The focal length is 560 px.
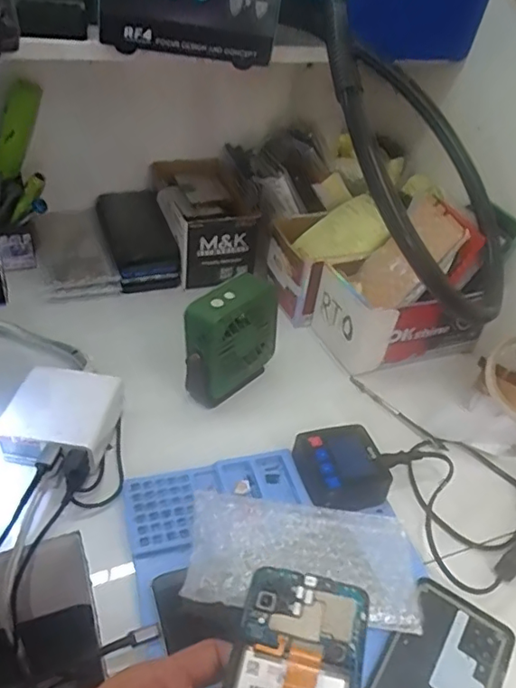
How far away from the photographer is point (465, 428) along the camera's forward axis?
54.9cm

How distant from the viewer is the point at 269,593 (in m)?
0.34

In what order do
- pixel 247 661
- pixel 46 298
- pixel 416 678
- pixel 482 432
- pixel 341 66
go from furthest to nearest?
pixel 46 298
pixel 482 432
pixel 341 66
pixel 416 678
pixel 247 661

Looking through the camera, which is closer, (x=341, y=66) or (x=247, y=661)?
(x=247, y=661)

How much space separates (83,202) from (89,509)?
552mm

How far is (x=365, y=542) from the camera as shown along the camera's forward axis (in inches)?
17.09

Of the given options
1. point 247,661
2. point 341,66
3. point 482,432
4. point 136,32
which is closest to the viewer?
point 247,661

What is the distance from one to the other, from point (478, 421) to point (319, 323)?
0.20 m

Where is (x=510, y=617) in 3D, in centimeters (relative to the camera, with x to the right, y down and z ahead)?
(19.3, 21.0, 42.7)

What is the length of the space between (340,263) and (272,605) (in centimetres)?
40.5

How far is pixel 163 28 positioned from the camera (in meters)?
0.47

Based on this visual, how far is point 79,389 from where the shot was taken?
49.7 centimetres

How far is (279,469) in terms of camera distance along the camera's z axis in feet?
1.62

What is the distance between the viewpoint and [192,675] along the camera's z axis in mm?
305

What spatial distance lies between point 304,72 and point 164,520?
2.009 ft

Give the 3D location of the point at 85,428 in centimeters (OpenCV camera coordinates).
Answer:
(-14.7, 7.2, 47.5)

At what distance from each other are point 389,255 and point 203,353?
0.24 metres

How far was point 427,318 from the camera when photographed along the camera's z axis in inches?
24.01

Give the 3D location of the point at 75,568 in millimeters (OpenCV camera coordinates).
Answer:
(-153, 188, 464)

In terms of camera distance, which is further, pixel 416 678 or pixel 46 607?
pixel 46 607

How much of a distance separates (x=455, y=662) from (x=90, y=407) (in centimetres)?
34.3

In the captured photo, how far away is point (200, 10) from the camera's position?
0.47 metres
